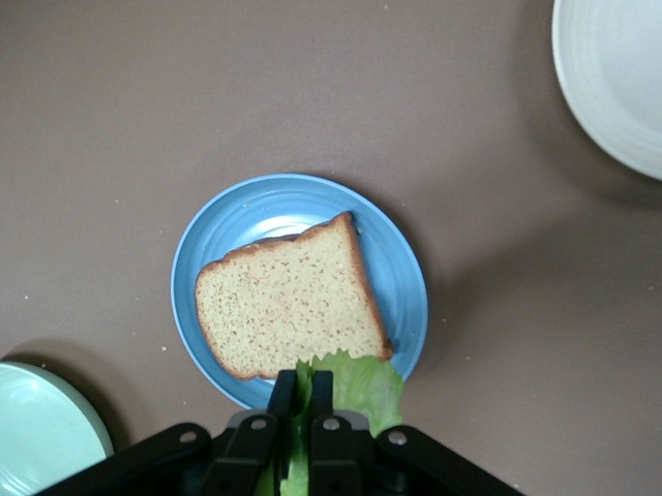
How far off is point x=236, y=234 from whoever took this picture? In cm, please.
31.7 centimeters
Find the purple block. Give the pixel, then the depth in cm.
not visible
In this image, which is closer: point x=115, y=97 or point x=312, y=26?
point x=312, y=26
